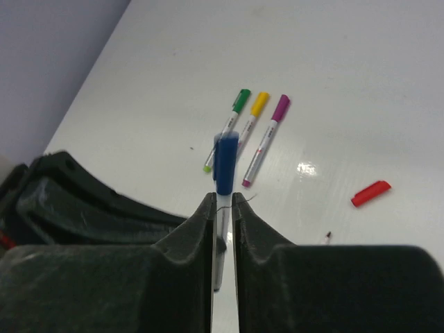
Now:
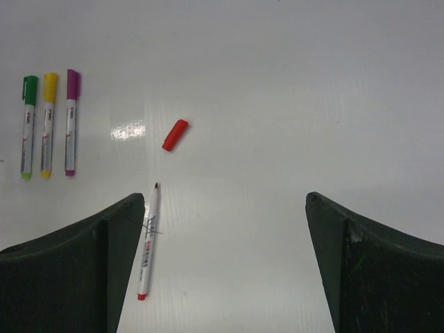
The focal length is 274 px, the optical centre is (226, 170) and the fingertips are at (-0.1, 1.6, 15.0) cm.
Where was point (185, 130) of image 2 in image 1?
[383, 194]
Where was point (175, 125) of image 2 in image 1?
[374, 184]
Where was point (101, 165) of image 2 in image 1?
[278, 189]
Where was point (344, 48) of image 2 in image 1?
out of view
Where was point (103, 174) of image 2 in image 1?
[276, 198]
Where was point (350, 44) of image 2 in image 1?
out of view
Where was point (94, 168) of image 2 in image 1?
[269, 189]
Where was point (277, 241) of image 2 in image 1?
out of view
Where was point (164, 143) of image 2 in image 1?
[355, 197]
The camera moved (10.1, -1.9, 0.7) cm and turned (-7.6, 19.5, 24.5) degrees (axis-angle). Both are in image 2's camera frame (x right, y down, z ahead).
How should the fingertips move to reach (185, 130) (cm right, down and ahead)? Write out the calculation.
Match in image 1: (383, 194)
Lens distortion: small
With the camera's turn undone = (383, 194) rotated by (7.6, -19.5, -24.5) degrees = (268, 116)
Disparity in x = 268 - 185 = 83 px
Pixels from centre = 268 - 226 = 42 px
Depth = (focal length · move right - pixels from centre · move ahead) / disparity = (274 · 10.1 - 42 · 0.7) / 83 = (2767.4 - 29.4) / 83 = 2738 / 83 = 33.0 cm
Right of the camera = (x - centre x) · depth / focal length = (185 - 226) · 33.0 / 274 = -4.9 cm
Down from the camera = (y - centre y) · depth / focal length = (130 - 170) · 33.0 / 274 = -4.8 cm
From the fingertips = (right, down, depth) - fingertips = (-4.9, -4.8, 33.0) - (-0.1, 1.6, 15.0) = (-4.8, -6.4, 18.0) cm
Would closing now pinch that exact spot? no
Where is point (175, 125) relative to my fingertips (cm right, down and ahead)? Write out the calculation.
Match in image 1: (374, 184)
Lens distortion: small
With the camera's turn undone = (374, 184) rotated by (7.6, -19.5, -24.5) degrees = (258, 111)
Disparity in x = 258 - 175 = 83 px
Pixels from centre = 258 - 226 = 32 px
Depth = (focal length · move right - pixels from centre · move ahead) / disparity = (274 · 10.1 - 32 · 0.7) / 83 = (2767.4 - 22.4) / 83 = 2745 / 83 = 33.1 cm
Right of the camera = (x - centre x) · depth / focal length = (175 - 226) · 33.1 / 274 = -6.2 cm
Down from the camera = (y - centre y) · depth / focal length = (125 - 170) · 33.1 / 274 = -5.4 cm
From the fingertips = (right, down, depth) - fingertips = (-6.2, -5.4, 33.1) - (-0.1, 1.6, 15.0) = (-6.1, -7.0, 18.1) cm
Would closing now pinch that exact spot? no
